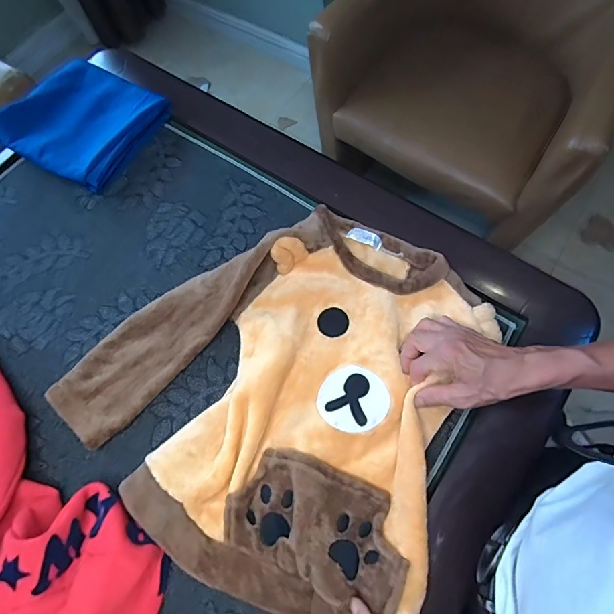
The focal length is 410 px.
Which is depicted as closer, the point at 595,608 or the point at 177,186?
the point at 595,608

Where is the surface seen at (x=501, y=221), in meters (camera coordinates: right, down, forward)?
(0.502, -0.223, 1.038)

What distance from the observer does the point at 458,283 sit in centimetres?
51.3

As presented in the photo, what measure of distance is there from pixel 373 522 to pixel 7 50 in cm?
198.7

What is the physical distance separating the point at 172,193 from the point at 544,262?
4.123 ft

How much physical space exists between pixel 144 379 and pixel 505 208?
864mm

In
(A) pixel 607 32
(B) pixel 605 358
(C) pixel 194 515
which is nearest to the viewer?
(B) pixel 605 358

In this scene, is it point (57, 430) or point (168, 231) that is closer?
point (57, 430)

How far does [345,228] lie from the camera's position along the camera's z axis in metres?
0.570

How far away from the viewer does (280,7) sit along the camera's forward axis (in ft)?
4.519

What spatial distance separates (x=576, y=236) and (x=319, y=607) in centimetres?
137.7

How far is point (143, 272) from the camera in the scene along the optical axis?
579 mm

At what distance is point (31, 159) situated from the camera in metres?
0.618

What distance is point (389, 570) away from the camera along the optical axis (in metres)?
0.408

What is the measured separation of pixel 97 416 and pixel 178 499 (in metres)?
0.145

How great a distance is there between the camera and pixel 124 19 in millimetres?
1496

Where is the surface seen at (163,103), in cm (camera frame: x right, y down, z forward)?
(-22.3, -31.9, 63.5)

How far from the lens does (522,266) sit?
550 mm

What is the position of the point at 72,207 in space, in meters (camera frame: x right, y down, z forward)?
(-0.351, -0.151, 0.622)

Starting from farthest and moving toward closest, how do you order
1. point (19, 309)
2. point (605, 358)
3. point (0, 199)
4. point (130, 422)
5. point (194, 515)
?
1. point (0, 199)
2. point (19, 309)
3. point (130, 422)
4. point (194, 515)
5. point (605, 358)

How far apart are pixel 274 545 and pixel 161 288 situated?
34.5cm

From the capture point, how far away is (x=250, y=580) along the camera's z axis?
1.422ft

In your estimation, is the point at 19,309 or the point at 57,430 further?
the point at 19,309
